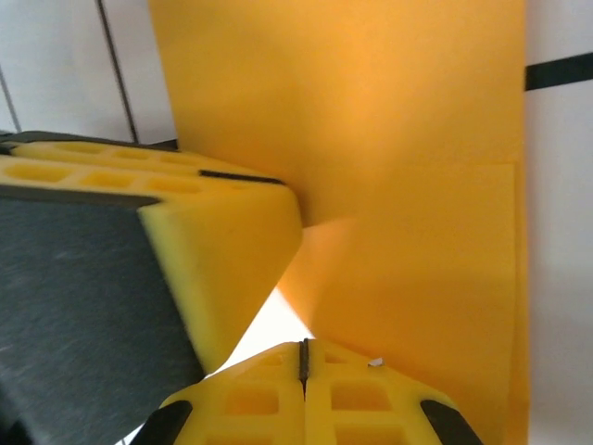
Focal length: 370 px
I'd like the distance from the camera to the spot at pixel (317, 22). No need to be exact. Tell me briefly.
It's roughly 8 cm from the lens.
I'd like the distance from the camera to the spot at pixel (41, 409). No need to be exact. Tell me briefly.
It's roughly 6 cm from the lens.
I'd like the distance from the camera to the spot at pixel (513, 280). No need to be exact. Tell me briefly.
It's roughly 7 cm from the lens.
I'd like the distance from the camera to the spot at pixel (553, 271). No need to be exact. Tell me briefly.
It's roughly 7 cm from the lens.
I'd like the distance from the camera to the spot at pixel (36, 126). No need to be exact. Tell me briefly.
It's roughly 17 cm from the lens.
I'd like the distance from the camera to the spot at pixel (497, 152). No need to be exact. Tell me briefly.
It's roughly 6 cm from the lens.
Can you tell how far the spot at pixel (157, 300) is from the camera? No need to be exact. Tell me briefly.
About 6 cm from the camera.
